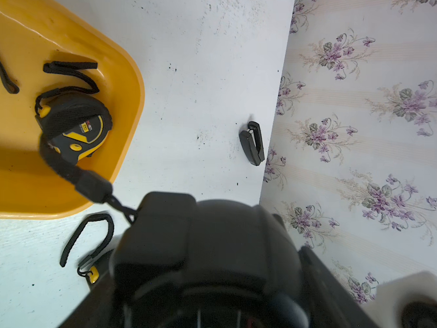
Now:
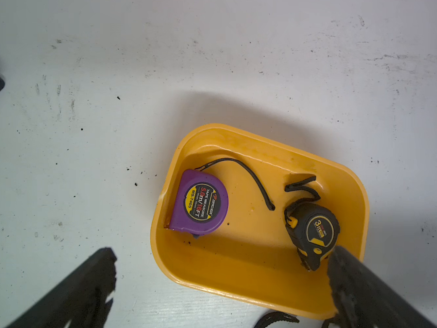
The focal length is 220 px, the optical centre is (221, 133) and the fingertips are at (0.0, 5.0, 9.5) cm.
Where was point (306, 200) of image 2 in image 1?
[76, 90]
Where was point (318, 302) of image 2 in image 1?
[65, 200]
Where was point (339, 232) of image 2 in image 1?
[110, 128]
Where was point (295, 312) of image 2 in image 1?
[28, 216]
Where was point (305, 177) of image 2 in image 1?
[81, 60]
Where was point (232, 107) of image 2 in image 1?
out of view
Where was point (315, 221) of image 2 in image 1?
[79, 113]
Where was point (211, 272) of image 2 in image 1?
out of view
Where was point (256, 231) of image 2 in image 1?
out of view
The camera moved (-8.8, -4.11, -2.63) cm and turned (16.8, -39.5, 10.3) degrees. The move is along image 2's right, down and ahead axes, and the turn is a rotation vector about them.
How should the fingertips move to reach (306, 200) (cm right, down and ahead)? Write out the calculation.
Match in image 1: (76, 90)
Lens distortion: small
With the camera's turn undone = (76, 90) rotated by (-16.8, 39.5, -10.3) degrees = (246, 169)
Shift in x = 246 - 306 = -60 px
Pixels from centre = 246 - 221 = 25 px
Depth = (focal length · move right - pixels from centre · move ahead) / shift = (220 · (-8.8) - 25 · (-2.63)) / (-60) = (-1936 - (-65.75)) / (-60) = -1870.25 / (-60) = 31.2 cm
Right of the camera ≈ 12.0 cm
Down from the camera ≈ 9.0 cm
From the fingertips = (right, down, depth) - fingertips = (12.0, 9.0, 31.2) - (0.0, 5.0, 9.5) = (12.0, 4.0, 21.7) cm
If I closed now, would that point be between the fingertips? no
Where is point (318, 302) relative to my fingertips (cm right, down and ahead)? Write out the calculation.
Match in image 1: (65, 200)
Lens distortion: small
With the camera's turn undone = (65, 200) rotated by (-16.8, 39.5, -10.3) degrees = (248, 274)
Shift in x = 248 - 318 = -70 px
Pixels from centre = 248 - 221 = 27 px
Depth = (focal length · move right - pixels from centre · move ahead) / shift = (220 · (-8.8) - 27 · (-2.63)) / (-70) = (-1936 - (-71.01)) / (-70) = -1864.99 / (-70) = 26.6 cm
Right of the camera ≈ 11.8 cm
Down from the camera ≈ 19.1 cm
From the fingertips = (right, down, depth) - fingertips = (11.8, 19.1, 26.6) - (0.0, 5.0, 9.5) = (11.8, 14.1, 17.1) cm
If I closed now, would that point be between the fingertips? no
